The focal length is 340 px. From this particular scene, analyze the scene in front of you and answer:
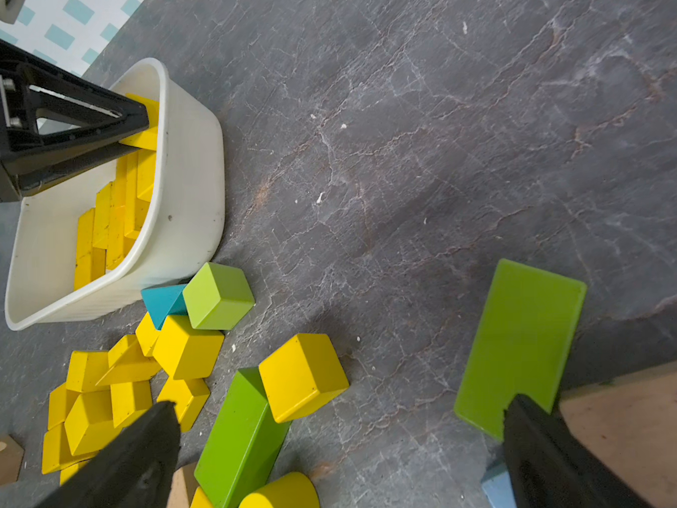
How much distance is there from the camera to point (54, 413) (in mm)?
302

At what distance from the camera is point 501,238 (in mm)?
158

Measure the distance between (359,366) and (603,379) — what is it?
0.343 feet

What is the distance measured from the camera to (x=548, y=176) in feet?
0.497

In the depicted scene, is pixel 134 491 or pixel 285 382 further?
pixel 285 382

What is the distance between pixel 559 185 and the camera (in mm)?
149

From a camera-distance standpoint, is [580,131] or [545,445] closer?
[545,445]

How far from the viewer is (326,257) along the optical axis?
208 mm

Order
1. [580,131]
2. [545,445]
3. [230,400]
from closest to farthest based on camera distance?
[545,445] < [580,131] < [230,400]

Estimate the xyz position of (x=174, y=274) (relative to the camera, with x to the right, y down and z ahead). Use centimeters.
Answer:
(-11.8, 1.3, 24.4)

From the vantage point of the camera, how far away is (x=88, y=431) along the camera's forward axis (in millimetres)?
269

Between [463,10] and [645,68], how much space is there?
9.5cm

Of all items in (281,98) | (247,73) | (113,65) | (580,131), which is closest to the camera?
(580,131)

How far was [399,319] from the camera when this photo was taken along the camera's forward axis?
17.7 cm

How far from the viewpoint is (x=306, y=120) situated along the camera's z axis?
9.38 inches

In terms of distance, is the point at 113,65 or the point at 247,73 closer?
the point at 247,73

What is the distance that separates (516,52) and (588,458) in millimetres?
169

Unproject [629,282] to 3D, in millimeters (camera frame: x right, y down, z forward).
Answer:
(112, 10, 131)

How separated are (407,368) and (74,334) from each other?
1.246ft

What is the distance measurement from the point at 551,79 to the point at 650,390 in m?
0.128

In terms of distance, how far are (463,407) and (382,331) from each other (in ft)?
0.195

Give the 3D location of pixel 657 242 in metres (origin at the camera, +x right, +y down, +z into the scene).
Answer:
(0.121, -0.004, 0.129)

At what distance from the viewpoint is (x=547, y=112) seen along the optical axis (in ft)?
0.512
